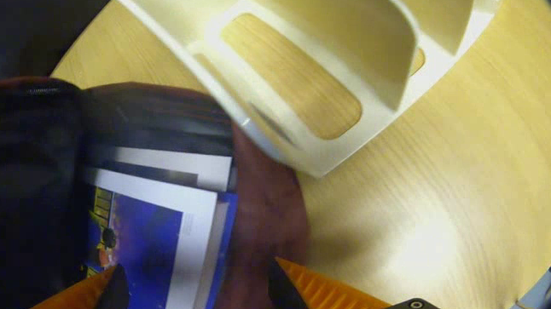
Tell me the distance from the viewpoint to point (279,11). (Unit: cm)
Approx. 26.2 cm.
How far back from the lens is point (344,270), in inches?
Approx. 8.5 in.
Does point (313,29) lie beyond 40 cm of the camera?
No.
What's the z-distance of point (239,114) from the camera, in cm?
Approx. 10.9 cm.
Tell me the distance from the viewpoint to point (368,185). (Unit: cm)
Approx. 21.9 cm.
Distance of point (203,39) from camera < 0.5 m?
Yes.
